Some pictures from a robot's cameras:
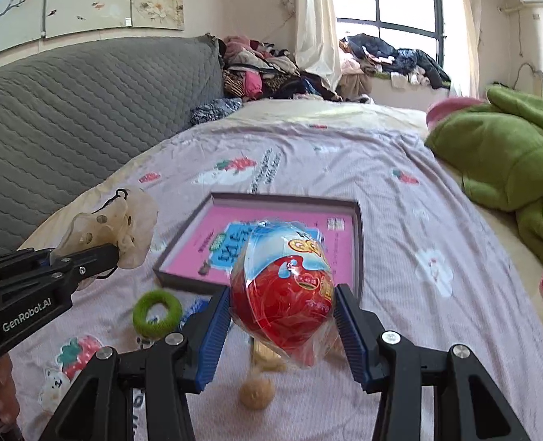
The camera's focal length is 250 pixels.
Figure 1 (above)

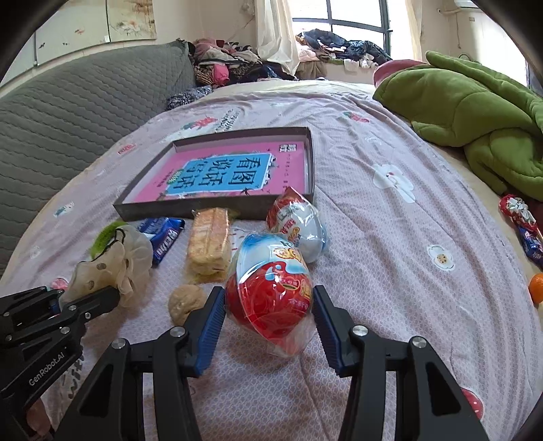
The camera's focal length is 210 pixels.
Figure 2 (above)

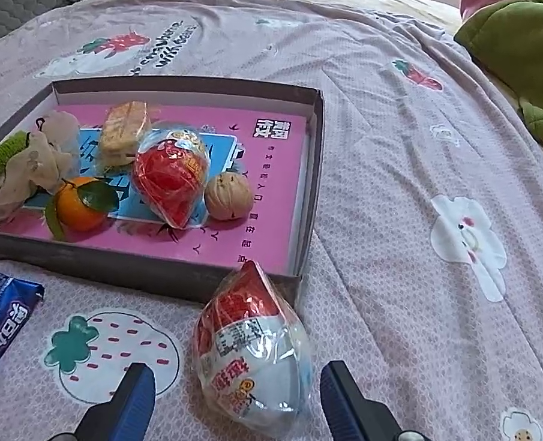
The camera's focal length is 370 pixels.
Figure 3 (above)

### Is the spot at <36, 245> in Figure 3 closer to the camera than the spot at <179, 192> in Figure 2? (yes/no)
Yes.

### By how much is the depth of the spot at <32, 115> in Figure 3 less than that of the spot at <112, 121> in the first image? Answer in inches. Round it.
18 inches.

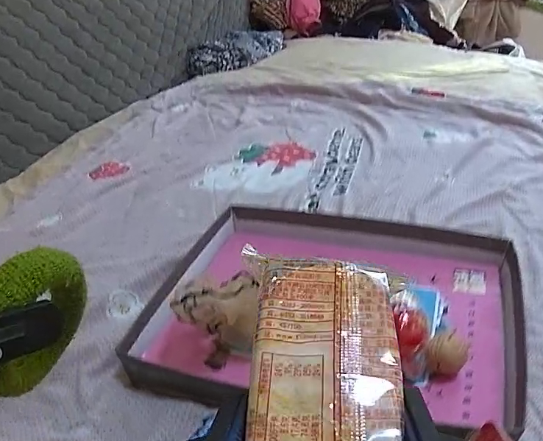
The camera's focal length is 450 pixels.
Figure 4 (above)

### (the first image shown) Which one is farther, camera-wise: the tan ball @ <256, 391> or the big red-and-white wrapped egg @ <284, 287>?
The tan ball.

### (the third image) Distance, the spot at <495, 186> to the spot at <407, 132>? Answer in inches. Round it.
4 inches.

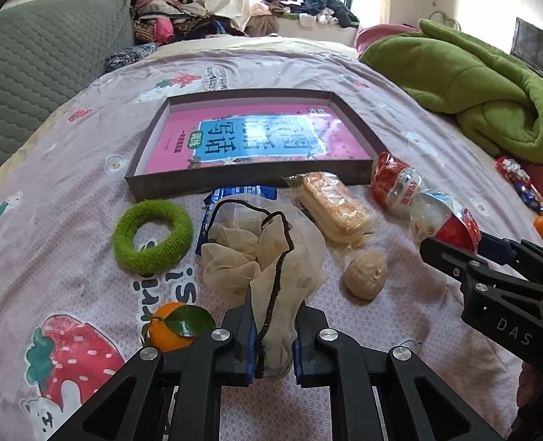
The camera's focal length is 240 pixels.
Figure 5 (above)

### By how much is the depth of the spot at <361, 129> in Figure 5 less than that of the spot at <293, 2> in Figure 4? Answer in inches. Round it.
55 inches.

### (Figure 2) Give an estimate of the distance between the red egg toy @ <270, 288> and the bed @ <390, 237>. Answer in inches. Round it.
6 inches.

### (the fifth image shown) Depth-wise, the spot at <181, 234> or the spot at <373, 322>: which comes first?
The spot at <373, 322>.

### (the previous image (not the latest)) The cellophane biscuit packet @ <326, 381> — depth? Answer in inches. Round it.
4 inches.

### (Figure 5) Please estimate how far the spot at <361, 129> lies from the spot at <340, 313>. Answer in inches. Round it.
11 inches.

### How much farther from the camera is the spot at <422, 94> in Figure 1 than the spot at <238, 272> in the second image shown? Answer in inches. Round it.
79 inches.

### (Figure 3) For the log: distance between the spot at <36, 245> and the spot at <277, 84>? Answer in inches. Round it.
10 inches.

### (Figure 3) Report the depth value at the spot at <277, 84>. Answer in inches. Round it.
13 inches.

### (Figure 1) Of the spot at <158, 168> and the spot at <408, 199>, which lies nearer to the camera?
The spot at <408, 199>.

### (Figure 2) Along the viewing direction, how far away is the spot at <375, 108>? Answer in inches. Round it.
18 inches.

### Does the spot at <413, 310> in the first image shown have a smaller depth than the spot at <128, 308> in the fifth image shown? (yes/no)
No.

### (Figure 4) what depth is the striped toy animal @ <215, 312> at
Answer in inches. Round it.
12 inches.

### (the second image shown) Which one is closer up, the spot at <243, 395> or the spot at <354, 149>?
The spot at <243, 395>.

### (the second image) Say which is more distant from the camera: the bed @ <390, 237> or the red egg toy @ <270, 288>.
The bed.

